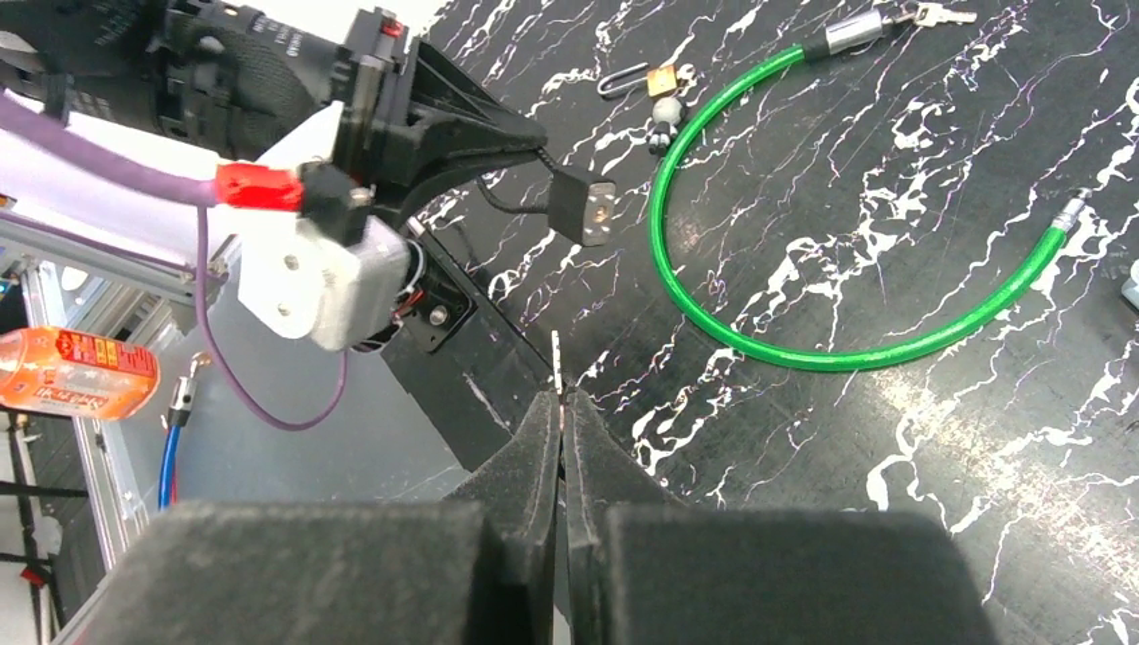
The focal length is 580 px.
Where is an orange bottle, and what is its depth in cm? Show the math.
Pixel: (77, 375)
Opposite edges: (72, 416), (82, 333)
Size in the image = √((82 − 72)² + (416 − 333)²) = 84 px
Physical size ≈ 10.5 cm
Distance = focal length × physical size / size in the image = 580 × 10.5 / 84 = 72.5 cm
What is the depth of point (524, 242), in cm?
56.6
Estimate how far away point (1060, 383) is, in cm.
34.9
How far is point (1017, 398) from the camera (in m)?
0.36
